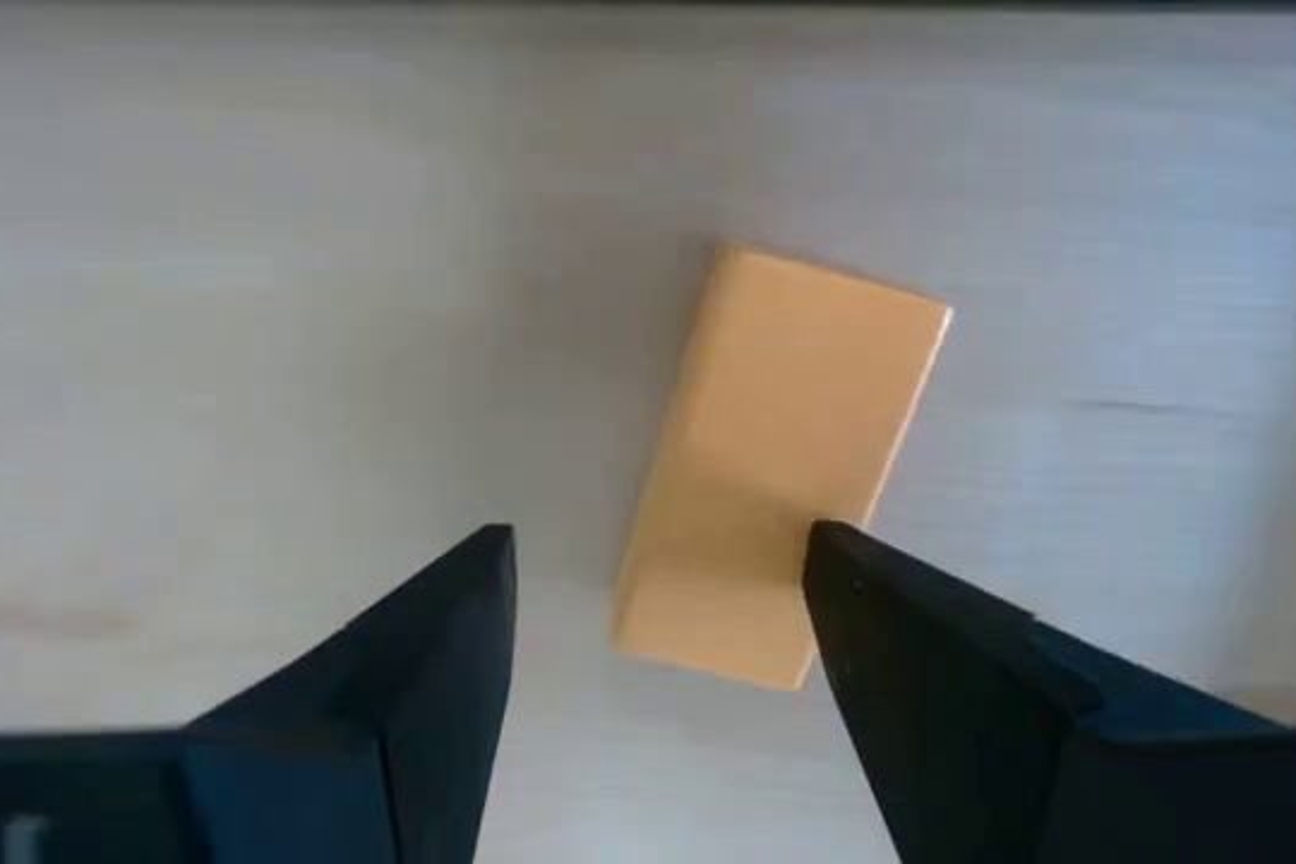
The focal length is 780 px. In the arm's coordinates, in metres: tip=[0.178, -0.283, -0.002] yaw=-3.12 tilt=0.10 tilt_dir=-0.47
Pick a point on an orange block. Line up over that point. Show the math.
Orange block: at (781, 500)
Going straight down, the gripper lands at: (674, 559)
Error right in the picture ≈ 0.013 m
Error up in the picture ≈ 0.011 m
Picture right, in the arm's axes = (cos(yaw), sin(yaw)) = (cos(-3.12), sin(-3.12)) = (-1.000, -0.022)
Picture up, in the arm's axes = (-sin(yaw), cos(yaw)) = (0.022, -1.000)
Move = error right · picture right + error up · picture up = 0.013 · (-1.000, -0.022) + 0.011 · (0.022, -1.000) = (-0.013, -0.011) m
Goal = tip + move = (0.178, -0.283) + (-0.013, -0.011) = (0.165, -0.294) m
Distance to move = √((-0.013)² + (-0.011)²) = 0.017 m
Lined up to begin with (within 0.02 m)? 0.017 < 0.02, so yes
